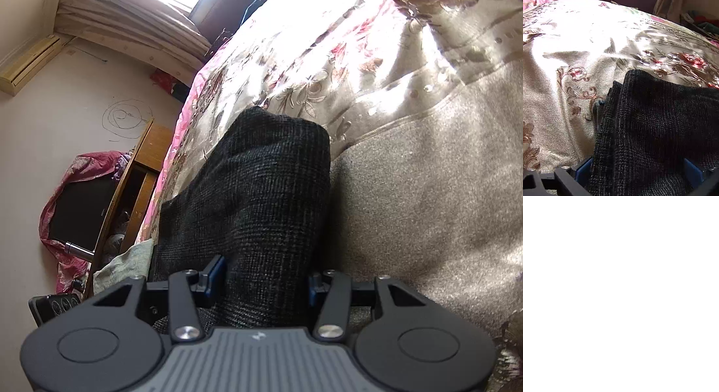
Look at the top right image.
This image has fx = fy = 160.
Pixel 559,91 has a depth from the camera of 19.0 cm.
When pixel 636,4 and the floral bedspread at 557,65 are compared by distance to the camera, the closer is the floral bedspread at 557,65.
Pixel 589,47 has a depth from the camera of 30.3 cm.
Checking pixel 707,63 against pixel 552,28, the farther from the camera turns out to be pixel 707,63.
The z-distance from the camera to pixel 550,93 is 18.3 cm.
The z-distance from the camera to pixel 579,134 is 15.6 cm.
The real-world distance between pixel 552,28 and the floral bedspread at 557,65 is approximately 19.7 cm.
